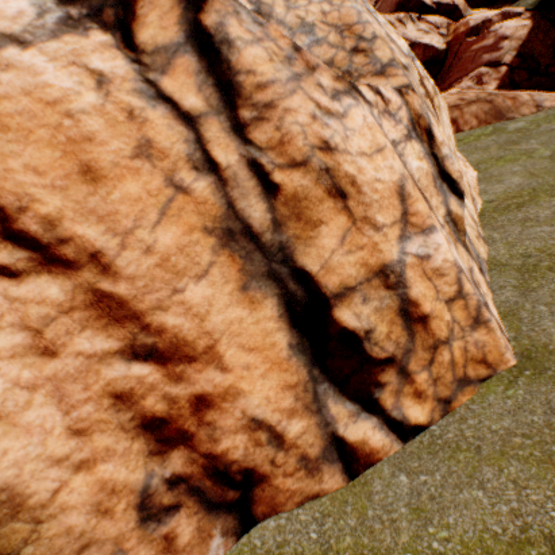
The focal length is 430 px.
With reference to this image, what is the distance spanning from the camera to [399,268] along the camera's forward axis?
6.55 metres

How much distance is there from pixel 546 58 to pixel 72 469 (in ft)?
80.5

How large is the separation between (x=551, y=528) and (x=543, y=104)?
677 inches

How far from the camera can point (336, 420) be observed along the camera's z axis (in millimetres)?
6041

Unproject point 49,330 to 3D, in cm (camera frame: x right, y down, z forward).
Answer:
(-255, 61, 532)

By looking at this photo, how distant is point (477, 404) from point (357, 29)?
752cm

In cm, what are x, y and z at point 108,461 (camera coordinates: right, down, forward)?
(-192, 214, 528)

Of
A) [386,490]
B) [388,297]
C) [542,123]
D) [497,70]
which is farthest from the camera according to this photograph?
[497,70]

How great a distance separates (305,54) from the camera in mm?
6878

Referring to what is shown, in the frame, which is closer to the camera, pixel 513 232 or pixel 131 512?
pixel 131 512

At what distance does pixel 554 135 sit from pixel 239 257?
13.9 m

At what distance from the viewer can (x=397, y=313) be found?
6409mm

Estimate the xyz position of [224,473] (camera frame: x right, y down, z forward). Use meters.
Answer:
(-0.65, 2.53, 5.64)

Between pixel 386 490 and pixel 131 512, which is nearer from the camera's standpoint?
pixel 131 512

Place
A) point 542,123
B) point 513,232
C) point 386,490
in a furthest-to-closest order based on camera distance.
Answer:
point 542,123
point 513,232
point 386,490

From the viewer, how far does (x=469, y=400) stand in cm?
649

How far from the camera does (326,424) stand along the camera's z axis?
5999mm

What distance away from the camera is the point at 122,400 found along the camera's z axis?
5.47m

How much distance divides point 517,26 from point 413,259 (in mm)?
20980

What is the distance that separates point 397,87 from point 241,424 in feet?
22.0

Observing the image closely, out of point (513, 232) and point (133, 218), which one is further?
point (513, 232)

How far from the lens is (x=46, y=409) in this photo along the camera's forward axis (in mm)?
5150

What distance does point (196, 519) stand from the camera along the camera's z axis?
5532mm
